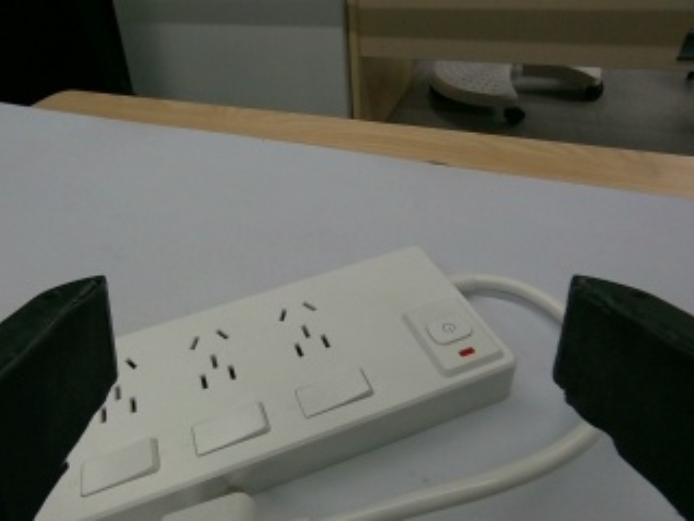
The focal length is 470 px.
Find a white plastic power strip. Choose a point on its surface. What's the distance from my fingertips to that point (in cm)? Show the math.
Where the fingertips would meet: pixel (329, 287), depth ≈ 11.2 cm
White plastic power strip: pixel (287, 374), depth ≈ 20.1 cm
Forward = object depth - fingertip depth = 20.1 - 11.2 = 8.9 cm
Right of the fingertips ≈ -1.1 cm
Down from the fingertips ≈ 4.2 cm
Total distance = √(forward² + right² + down²) = √(8.9² + (-1.1)² + 4.2²) = 9.9 cm
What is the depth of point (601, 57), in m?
1.132
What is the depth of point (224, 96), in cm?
165.5
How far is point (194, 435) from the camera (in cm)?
18.5
